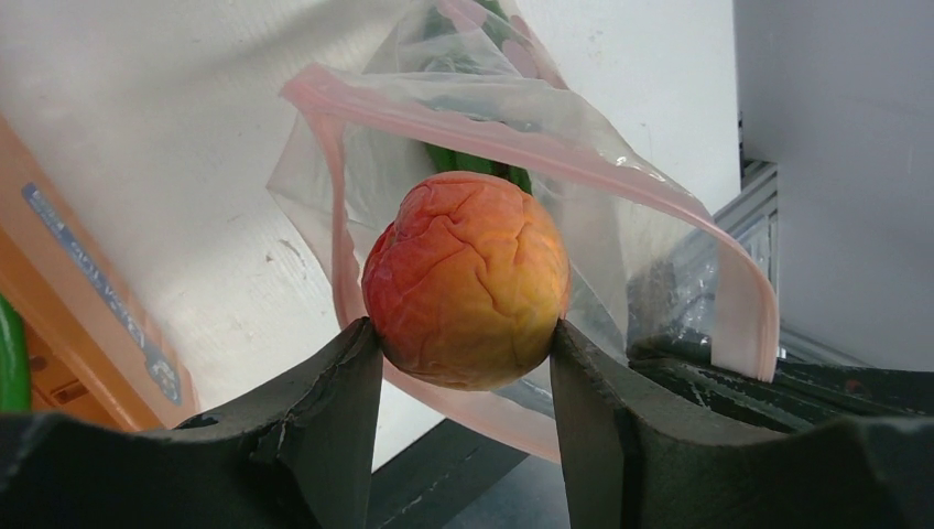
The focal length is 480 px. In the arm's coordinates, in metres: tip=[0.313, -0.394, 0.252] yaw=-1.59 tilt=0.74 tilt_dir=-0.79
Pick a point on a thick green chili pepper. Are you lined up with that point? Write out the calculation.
Thick green chili pepper: at (14, 357)
Going straight down, the gripper lands at: (467, 332)
Offset right in the image ≈ -0.162 m
Offset up in the image ≈ -0.060 m
Image right, in the arm's axes = (cos(yaw), sin(yaw)) = (cos(-1.59), sin(-1.59)) = (-0.019, -1.000)
Image up, in the arm's axes = (-sin(yaw), cos(yaw)) = (1.000, -0.019)
Move = offset right * image right + offset up * image up = -0.162 * (-0.019, -1.000) + (-0.060) * (1.000, -0.019) = (-0.057, 0.163) m
Goal = tip + move = (0.313, -0.394) + (-0.057, 0.163) = (0.256, -0.231) m
Length of the move = sqrt((-0.057)^2 + 0.163^2) = 0.173 m
Lined up (within 0.02 m)? 0.173 >= 0.02, so no
